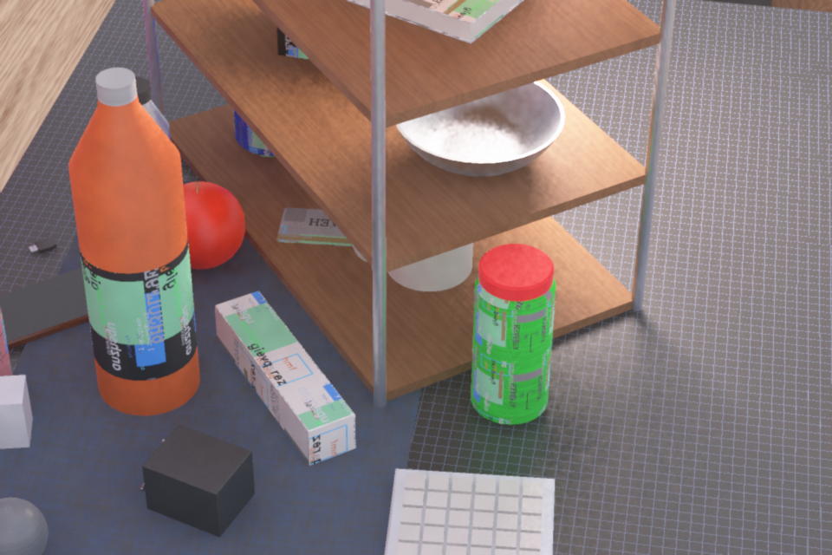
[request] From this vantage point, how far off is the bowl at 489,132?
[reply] 1.61 m
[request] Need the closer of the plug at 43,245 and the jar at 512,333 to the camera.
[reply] the jar
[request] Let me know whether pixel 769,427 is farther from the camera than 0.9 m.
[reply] yes
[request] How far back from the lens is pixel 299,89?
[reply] 1.67 m
